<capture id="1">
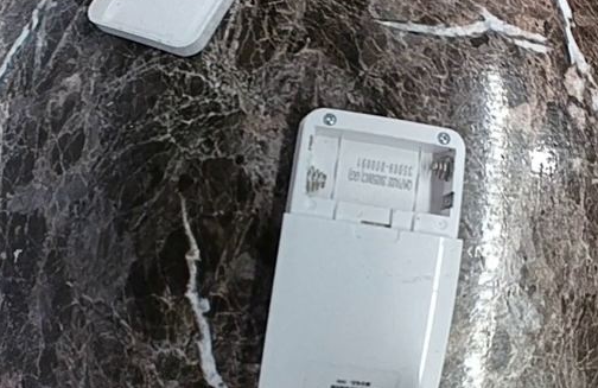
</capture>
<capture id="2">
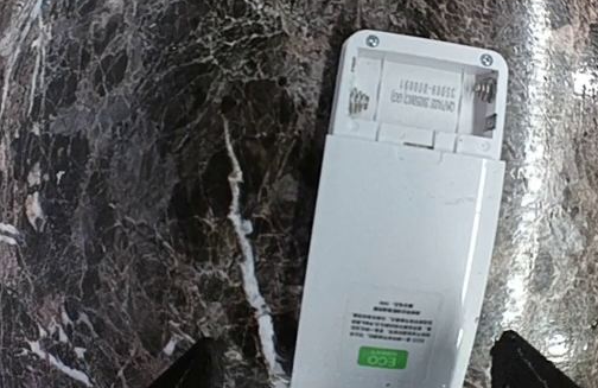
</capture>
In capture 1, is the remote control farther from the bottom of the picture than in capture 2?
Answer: no
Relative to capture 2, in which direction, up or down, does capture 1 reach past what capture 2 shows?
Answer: up
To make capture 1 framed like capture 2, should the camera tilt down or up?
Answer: down
